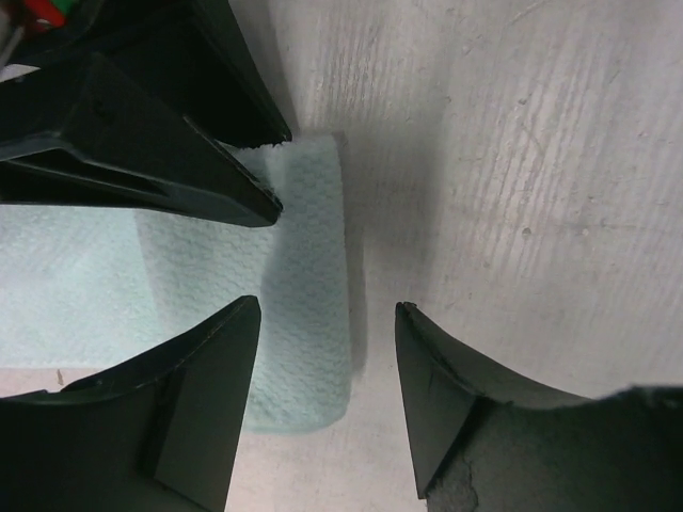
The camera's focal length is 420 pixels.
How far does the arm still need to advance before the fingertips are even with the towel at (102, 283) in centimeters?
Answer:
About 4.4 cm
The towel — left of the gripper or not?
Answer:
Yes
